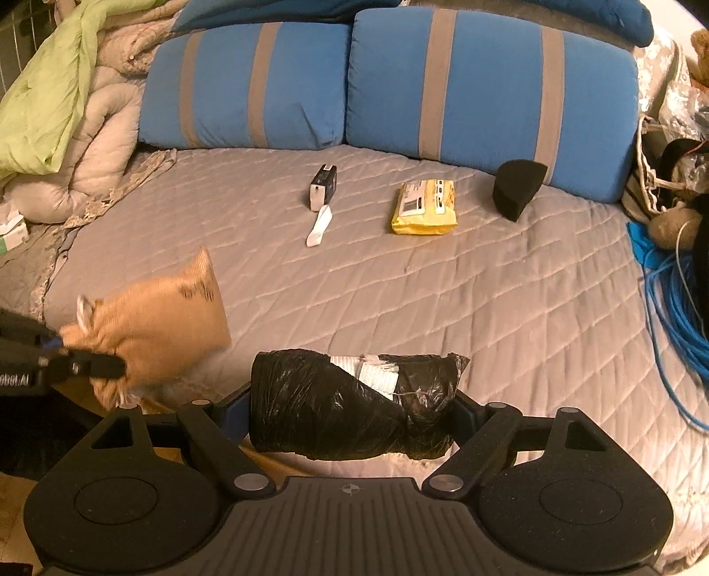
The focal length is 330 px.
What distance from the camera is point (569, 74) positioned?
37.5 centimetres

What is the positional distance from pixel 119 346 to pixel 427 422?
197 millimetres

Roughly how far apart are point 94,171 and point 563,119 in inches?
40.66

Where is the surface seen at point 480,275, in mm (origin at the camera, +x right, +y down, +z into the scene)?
(155, -39, 371)

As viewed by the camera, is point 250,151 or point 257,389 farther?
point 250,151

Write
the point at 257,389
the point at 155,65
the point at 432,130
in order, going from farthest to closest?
the point at 155,65 > the point at 432,130 > the point at 257,389

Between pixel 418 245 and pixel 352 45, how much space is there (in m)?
0.46

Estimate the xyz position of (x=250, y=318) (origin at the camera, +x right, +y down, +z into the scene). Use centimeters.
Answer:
(-10.7, 1.1, 35.2)

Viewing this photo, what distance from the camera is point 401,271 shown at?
389 millimetres

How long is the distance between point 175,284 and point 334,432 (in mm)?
153

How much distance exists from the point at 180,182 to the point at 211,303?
56.3cm

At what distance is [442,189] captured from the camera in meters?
0.45

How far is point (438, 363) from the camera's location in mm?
120

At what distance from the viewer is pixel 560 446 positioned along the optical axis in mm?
63

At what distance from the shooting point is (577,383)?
265 millimetres

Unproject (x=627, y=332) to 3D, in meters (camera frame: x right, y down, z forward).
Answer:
(0.334, 0.028, 0.295)

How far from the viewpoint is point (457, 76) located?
466 mm

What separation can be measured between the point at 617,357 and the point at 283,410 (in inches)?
14.15

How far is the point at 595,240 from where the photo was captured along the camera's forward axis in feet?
1.34

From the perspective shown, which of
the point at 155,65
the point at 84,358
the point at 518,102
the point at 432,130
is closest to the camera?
the point at 84,358

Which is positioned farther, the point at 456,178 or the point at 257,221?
the point at 456,178

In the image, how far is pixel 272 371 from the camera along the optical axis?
11.6 centimetres

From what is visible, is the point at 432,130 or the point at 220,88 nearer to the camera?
the point at 432,130
